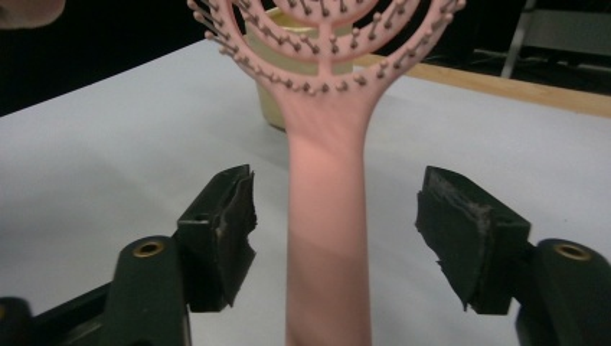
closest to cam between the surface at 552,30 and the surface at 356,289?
the surface at 356,289
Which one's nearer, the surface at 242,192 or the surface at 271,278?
the surface at 242,192
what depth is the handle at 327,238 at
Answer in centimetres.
9.3 centimeters
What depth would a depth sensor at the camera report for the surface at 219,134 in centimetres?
34.5 centimeters
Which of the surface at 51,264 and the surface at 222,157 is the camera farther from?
the surface at 222,157
